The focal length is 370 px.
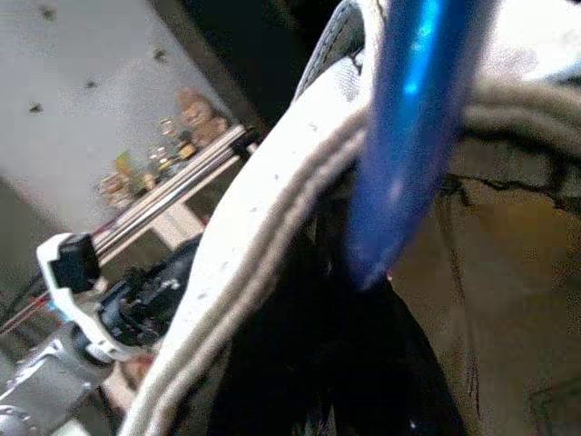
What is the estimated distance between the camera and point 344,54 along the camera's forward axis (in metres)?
0.08

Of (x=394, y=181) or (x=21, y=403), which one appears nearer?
(x=394, y=181)

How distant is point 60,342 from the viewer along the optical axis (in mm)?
296

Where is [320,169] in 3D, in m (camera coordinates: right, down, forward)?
(0.005, -0.007, 0.062)

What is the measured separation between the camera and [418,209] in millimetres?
60

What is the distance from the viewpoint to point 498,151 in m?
0.06

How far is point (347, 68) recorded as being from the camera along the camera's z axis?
70mm

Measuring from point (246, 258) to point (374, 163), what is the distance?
2.7 cm

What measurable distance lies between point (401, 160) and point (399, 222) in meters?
0.01

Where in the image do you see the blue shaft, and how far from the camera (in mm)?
[409, 119], 58 mm

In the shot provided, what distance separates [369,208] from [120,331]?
0.964 feet

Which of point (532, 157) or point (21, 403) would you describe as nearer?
point (532, 157)

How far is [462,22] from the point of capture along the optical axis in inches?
1.80

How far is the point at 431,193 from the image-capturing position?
2.37 inches

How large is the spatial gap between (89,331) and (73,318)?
16 mm

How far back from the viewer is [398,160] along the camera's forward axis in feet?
0.20

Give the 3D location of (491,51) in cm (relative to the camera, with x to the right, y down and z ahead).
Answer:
(2.8, -2.3, 5.2)
